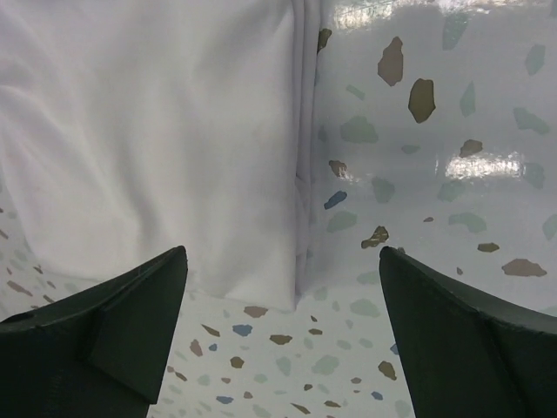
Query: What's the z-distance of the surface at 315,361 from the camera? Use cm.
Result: 26.7
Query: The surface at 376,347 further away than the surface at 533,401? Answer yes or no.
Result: Yes
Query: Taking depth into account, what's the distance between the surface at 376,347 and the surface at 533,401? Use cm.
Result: 19.3
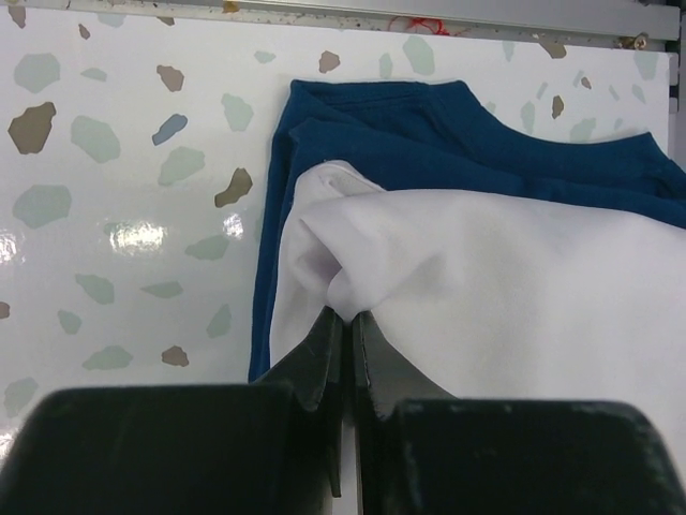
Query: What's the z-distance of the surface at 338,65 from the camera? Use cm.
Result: 18.9
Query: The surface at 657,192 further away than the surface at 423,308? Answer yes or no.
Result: Yes
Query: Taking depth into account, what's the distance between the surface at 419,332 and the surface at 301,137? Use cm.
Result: 8.5
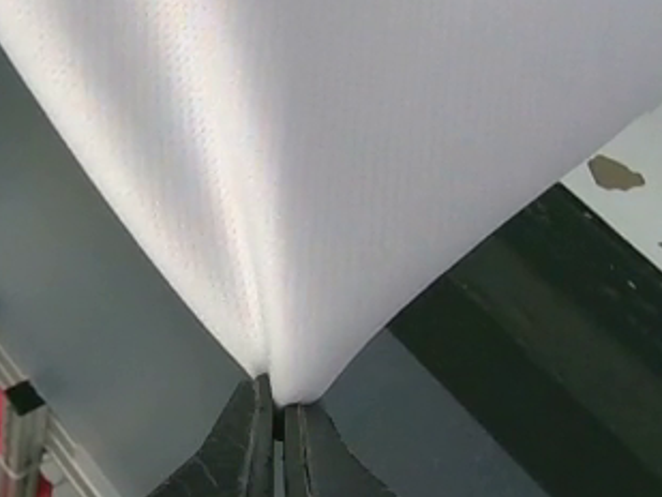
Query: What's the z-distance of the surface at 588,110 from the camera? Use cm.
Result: 15.9
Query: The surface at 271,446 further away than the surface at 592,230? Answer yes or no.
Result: No
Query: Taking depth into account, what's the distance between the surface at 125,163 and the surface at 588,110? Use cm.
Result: 8.5
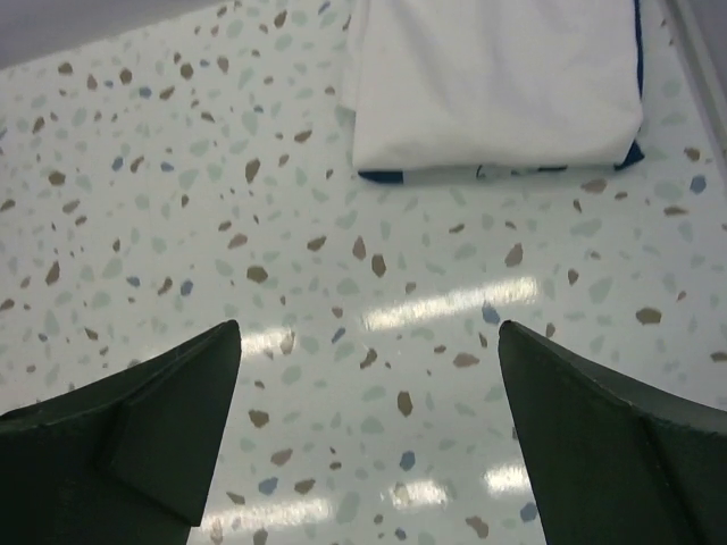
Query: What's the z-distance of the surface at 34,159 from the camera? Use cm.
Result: 47.2
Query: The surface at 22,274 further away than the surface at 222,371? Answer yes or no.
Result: Yes
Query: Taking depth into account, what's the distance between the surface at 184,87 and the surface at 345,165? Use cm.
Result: 19.7
